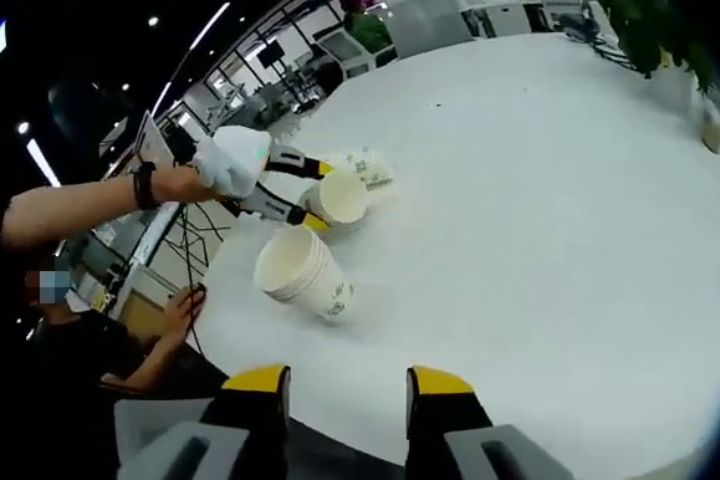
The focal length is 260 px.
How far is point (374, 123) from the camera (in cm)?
58.2
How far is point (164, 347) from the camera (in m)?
0.44
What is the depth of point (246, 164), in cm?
24.3
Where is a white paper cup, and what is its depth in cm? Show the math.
Pixel: (337, 199)
Edge pixels: (322, 179), (357, 220)
Size in the image = sqrt((357 - 322)^2 + (220 - 179)^2) = 54 px
Actual size ≈ 7.2 cm
Depth = focal length * actual size / size in the image = 260 * 7.2 / 54 = 34.7 cm
